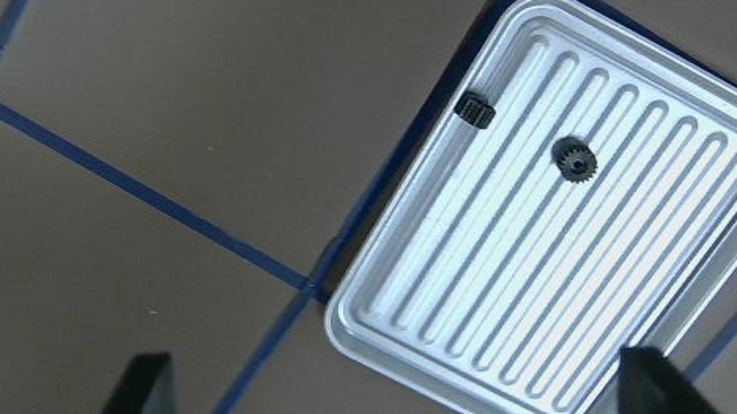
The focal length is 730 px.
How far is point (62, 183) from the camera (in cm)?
46.0
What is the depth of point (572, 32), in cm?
41.1
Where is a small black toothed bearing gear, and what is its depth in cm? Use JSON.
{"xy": [574, 158], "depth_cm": 42.0}
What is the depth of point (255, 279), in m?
0.468
